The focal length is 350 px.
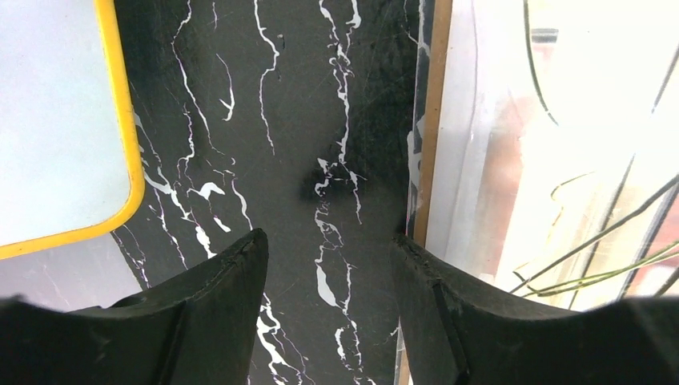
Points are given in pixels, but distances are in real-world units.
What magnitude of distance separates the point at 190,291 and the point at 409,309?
0.220ft

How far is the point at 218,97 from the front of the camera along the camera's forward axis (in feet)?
0.49

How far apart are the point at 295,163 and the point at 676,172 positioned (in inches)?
5.03

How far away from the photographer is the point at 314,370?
219mm

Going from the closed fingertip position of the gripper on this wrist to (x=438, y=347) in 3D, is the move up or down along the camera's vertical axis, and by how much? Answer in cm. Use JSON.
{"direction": "down", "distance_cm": 1.9}

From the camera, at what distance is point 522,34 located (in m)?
0.10

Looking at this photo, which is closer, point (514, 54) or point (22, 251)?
point (514, 54)

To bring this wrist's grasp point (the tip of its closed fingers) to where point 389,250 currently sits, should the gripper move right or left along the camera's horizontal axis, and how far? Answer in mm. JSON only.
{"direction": "right", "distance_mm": 28}

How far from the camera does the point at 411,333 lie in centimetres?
10.9

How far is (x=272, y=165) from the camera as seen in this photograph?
15.4cm

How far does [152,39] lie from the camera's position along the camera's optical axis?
146mm

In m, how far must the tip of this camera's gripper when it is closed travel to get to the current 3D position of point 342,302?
0.05

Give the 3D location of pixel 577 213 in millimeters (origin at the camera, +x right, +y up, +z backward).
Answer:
(83, -6, -117)

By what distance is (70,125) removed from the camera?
13.1 cm

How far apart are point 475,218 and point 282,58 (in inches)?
3.73

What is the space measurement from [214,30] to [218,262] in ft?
0.30

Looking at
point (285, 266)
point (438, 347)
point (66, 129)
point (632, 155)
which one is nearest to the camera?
point (438, 347)

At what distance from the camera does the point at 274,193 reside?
0.532ft

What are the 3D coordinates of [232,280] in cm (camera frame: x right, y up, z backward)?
(-2.8, -2.4, -9.7)

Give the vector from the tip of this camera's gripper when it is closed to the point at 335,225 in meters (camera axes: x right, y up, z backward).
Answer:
(0.003, 0.004, -0.009)

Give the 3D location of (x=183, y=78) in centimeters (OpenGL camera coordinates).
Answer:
(-6.5, 5.1, -15.0)

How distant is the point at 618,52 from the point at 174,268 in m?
0.23

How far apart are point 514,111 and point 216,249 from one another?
161mm

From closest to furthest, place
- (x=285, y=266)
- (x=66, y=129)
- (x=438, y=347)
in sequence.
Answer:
(x=438, y=347) < (x=66, y=129) < (x=285, y=266)

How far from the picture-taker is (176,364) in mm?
63

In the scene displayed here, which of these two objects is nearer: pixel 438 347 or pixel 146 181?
pixel 438 347

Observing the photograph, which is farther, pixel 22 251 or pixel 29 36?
pixel 22 251
